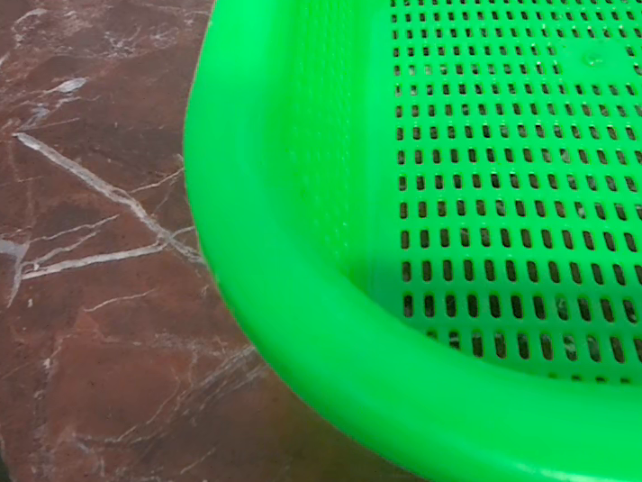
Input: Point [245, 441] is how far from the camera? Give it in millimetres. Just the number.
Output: 179
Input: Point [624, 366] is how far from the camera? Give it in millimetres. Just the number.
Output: 182
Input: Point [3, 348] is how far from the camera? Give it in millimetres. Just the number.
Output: 195
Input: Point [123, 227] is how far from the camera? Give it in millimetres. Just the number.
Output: 219
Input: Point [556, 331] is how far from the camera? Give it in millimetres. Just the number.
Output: 187
